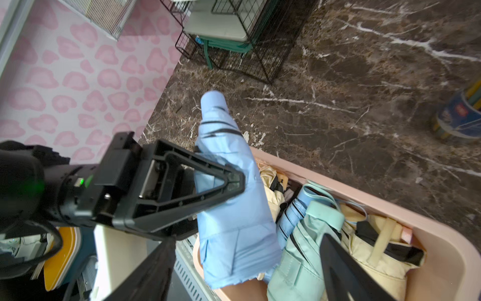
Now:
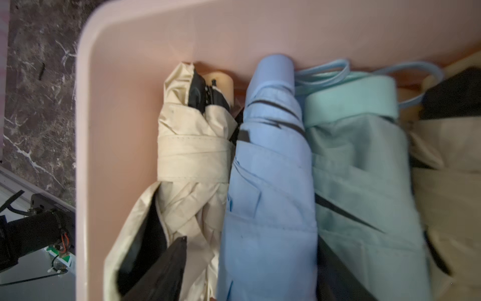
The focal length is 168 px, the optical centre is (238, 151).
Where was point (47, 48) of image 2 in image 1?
[187, 98]
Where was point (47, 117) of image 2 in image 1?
[172, 134]
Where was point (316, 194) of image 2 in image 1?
[296, 243]
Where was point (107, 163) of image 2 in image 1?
hidden
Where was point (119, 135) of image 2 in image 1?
hidden
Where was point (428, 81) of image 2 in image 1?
[361, 219]
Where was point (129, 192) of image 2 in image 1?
hidden
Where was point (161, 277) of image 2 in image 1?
on the gripper
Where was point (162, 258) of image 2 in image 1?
on the gripper
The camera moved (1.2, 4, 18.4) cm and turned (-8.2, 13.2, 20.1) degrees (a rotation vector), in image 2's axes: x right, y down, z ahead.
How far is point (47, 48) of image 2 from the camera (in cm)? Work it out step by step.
In image 1: (187, 98)
Lens distortion: small, but non-square pixels can throw off triangulation
Depth ≈ 35.7 cm
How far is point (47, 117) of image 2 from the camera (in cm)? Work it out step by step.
In image 1: (172, 134)
Lens distortion: small
Without the rotation = (172, 134) rotated by (8.2, -13.2, -20.1) degrees = (114, 141)
Disparity in x = 114 - 47 = 67 px
Pixels from centre = 114 - 238 = -124 px
Depth = (focal length · move right - pixels from centre · move ahead) / disparity = (168 · 1.2 - (-124) · 18.4) / 67 = (201.6 - (-2281.6)) / 67 = 2483.2 / 67 = 37.1 cm
